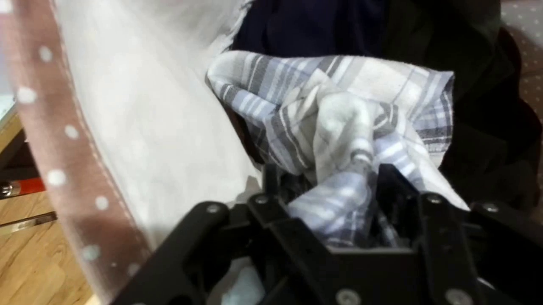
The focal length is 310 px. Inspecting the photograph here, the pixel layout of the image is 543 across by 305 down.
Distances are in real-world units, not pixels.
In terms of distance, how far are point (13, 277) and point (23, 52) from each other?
1.510m

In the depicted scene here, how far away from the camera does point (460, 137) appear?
12.61 inches

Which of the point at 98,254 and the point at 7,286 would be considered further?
the point at 7,286

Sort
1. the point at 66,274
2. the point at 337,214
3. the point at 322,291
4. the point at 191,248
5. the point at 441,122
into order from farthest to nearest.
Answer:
the point at 66,274 > the point at 441,122 > the point at 337,214 > the point at 191,248 > the point at 322,291

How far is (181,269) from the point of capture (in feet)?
0.282

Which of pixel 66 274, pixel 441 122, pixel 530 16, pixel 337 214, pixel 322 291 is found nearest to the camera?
pixel 322 291

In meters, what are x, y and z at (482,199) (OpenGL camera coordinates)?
(0.210, -0.047, -0.314)

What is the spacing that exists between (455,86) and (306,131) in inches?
8.79

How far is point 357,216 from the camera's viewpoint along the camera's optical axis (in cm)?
13.4

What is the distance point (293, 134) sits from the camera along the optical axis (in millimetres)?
194

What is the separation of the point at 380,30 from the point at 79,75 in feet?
0.938

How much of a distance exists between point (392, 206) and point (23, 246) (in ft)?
4.854

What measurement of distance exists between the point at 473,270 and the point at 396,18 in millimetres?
302

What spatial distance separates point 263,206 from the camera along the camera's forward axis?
120mm

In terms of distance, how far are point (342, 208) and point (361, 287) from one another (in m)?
0.059

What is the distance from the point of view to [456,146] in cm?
31.8

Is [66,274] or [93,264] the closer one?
[93,264]

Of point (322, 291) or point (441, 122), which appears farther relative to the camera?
point (441, 122)

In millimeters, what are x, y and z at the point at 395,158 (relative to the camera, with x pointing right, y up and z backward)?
(63, -3, -160)

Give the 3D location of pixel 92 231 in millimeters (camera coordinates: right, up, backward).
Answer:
(-61, -26, -104)

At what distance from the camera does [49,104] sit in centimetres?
10.6

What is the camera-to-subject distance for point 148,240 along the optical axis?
0.381 ft

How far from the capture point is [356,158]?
0.149 m
